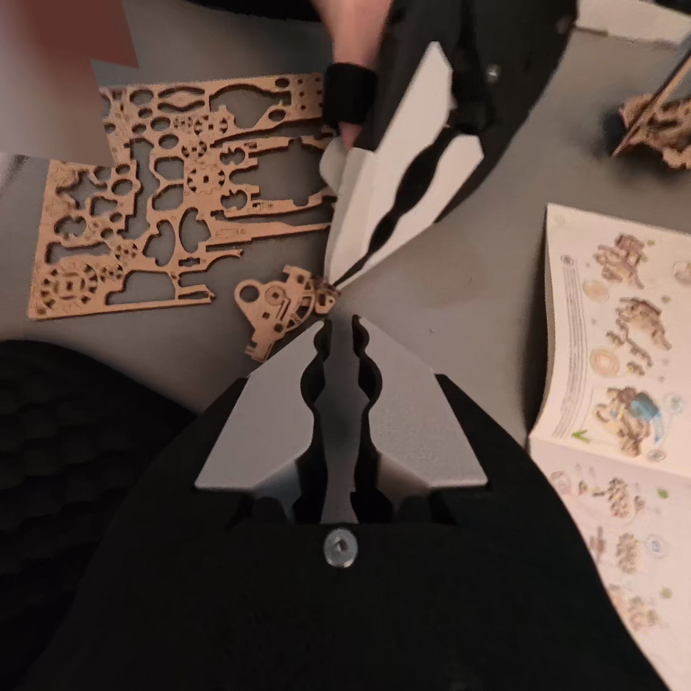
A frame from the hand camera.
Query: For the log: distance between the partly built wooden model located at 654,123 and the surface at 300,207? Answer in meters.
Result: 0.239 meters.
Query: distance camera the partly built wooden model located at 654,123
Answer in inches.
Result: 7.5 inches.
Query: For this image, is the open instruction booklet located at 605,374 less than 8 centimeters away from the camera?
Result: No.
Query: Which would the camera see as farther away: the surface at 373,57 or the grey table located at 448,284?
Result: The grey table located at 448,284.
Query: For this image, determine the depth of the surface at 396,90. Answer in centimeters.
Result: 10.8 centimeters.
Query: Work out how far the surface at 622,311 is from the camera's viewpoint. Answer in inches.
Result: 6.3 inches.
